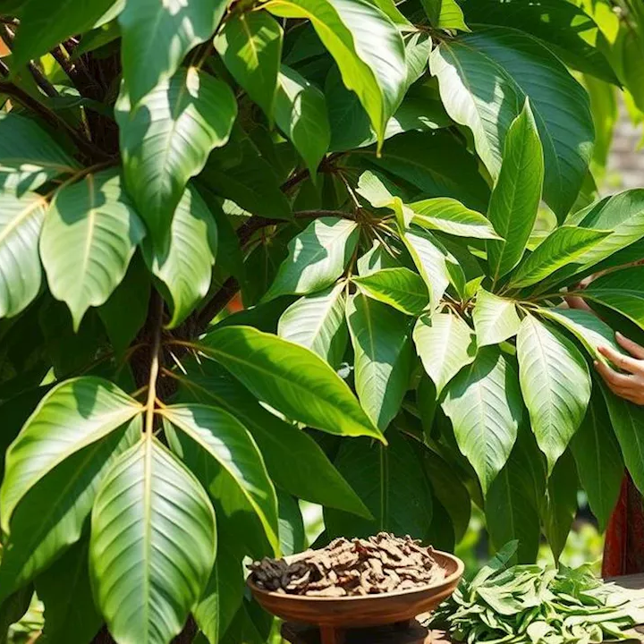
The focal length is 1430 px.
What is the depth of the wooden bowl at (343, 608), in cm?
142.2
